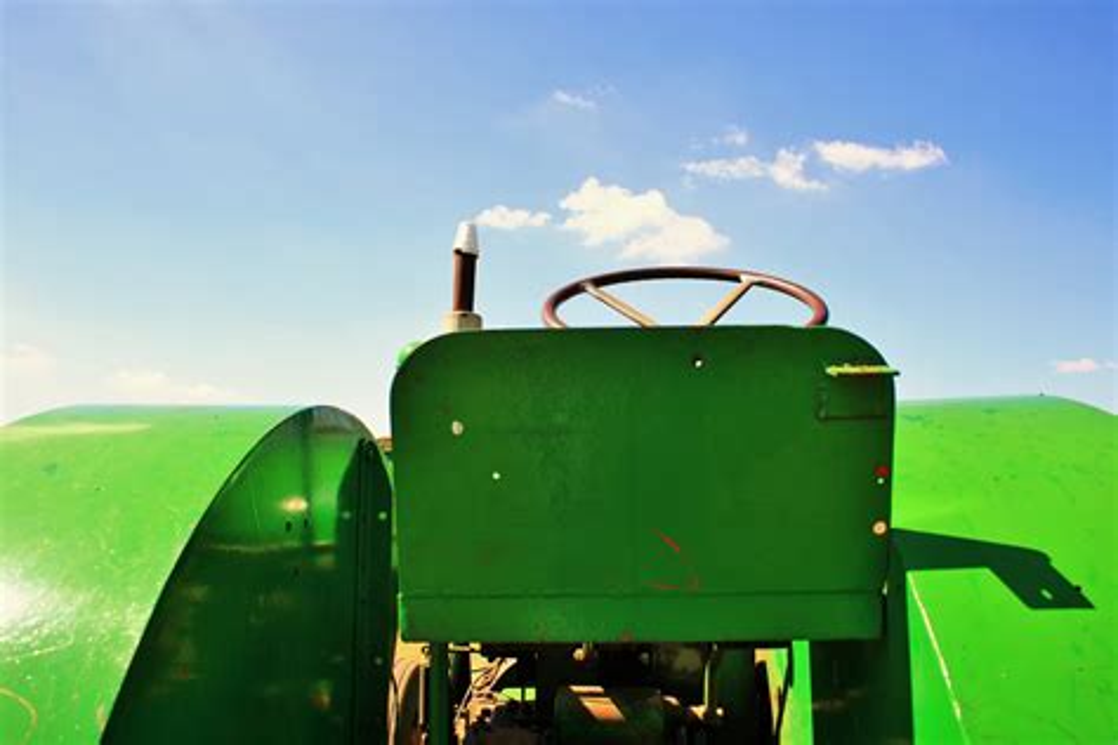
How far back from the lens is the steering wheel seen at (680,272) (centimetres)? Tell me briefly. Along the camera's viewing axis, the steering wheel seen at (680,272) is 197.3 centimetres out.
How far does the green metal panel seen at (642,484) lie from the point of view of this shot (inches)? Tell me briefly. The camera is separated from the green metal panel seen at (642,484) by 55.8 inches.
